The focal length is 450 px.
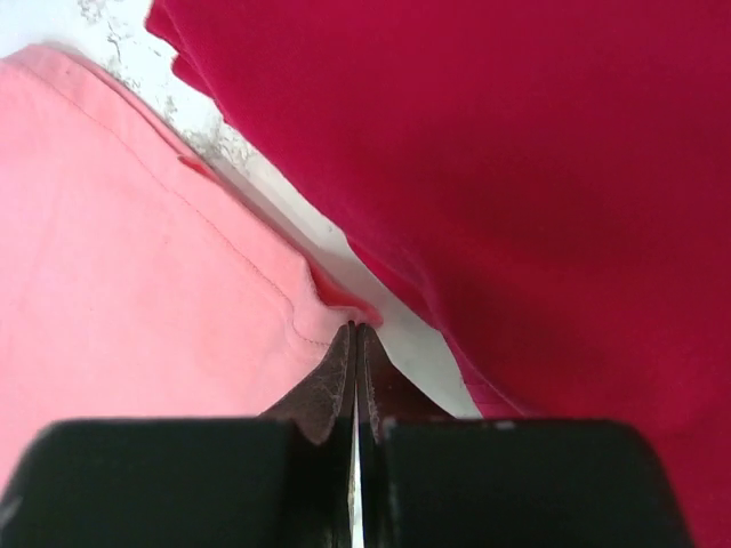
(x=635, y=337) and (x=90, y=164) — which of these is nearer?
(x=635, y=337)

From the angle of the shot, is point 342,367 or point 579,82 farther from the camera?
point 342,367

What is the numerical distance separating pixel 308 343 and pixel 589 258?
113mm

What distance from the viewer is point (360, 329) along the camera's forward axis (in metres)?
0.144

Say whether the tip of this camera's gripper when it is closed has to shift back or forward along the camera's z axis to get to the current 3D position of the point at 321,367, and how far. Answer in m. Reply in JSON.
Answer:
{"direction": "back", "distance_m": 0.043}

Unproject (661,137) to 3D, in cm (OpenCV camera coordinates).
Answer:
(5.0, -2.3, 7.4)

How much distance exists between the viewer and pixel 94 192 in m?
0.225

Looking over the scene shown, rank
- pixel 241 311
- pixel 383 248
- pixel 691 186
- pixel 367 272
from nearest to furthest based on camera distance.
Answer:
pixel 691 186 < pixel 383 248 < pixel 367 272 < pixel 241 311

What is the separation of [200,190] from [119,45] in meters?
0.089

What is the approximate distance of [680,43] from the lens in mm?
72

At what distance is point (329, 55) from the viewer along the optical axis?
0.093m

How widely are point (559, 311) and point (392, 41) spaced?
0.062m

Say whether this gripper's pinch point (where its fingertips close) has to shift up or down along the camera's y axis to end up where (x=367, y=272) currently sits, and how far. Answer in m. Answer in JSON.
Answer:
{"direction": "up", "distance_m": 0.022}

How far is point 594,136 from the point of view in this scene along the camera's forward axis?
7.8 cm

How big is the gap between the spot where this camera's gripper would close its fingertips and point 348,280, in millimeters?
24

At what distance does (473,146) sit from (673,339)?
1.93 inches

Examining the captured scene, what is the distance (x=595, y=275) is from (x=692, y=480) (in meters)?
0.039

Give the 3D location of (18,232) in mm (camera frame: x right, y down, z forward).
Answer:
(-203, -25, 261)

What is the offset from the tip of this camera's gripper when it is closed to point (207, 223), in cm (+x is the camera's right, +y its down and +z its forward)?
(-6.5, -4.3, 4.1)

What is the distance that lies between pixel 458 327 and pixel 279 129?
5.8cm

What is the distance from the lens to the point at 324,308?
0.162 meters

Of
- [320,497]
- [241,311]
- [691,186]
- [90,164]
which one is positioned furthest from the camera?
[90,164]

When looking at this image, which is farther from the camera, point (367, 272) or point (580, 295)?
point (367, 272)

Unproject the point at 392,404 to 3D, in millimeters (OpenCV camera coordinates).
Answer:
(5, 24, 84)

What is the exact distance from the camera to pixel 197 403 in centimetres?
20.8

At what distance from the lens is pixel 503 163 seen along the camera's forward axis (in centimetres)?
8.3

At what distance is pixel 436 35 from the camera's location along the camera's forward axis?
86 millimetres
